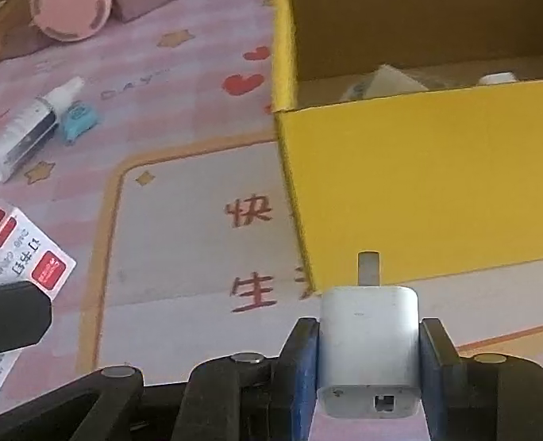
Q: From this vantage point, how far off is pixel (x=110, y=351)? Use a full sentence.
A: From the lens, pixel (x=110, y=351) is about 31 centimetres away.
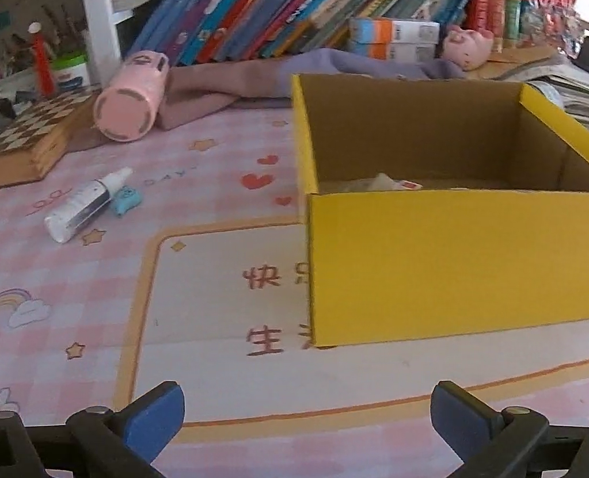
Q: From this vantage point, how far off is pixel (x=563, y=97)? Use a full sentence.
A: From the lens, pixel (x=563, y=97) is about 53 centimetres away.
